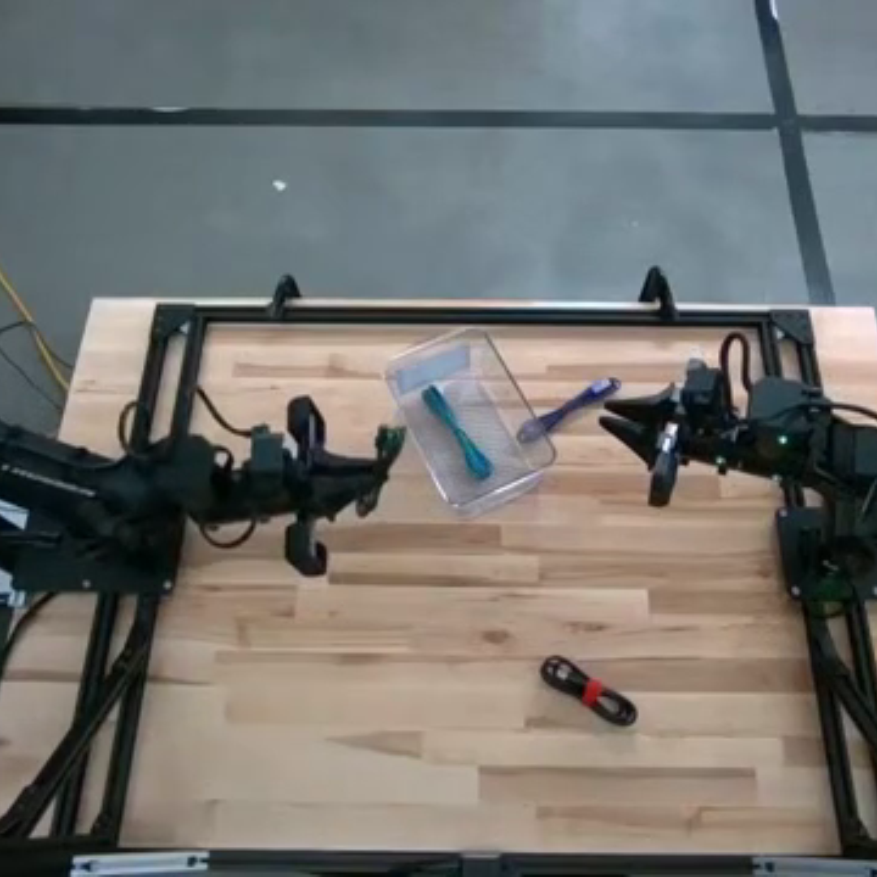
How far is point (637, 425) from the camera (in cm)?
84.4
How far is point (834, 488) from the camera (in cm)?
77.1
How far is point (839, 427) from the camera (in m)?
0.794
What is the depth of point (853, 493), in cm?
78.0
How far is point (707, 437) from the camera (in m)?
0.804
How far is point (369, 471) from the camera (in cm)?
80.0
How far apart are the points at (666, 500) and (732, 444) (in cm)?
9.0
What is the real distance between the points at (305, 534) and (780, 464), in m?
0.484
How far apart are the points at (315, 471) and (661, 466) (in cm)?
35.5
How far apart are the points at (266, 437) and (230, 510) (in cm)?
10.0
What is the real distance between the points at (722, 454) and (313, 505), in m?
0.427
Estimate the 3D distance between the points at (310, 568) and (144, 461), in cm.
18.9
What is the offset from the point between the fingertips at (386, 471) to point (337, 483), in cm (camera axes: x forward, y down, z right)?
-1.4, 1.2, -4.8
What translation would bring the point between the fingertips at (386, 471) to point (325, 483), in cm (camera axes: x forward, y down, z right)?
-2.0, 1.1, -6.0
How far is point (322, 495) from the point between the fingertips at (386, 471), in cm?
7.0
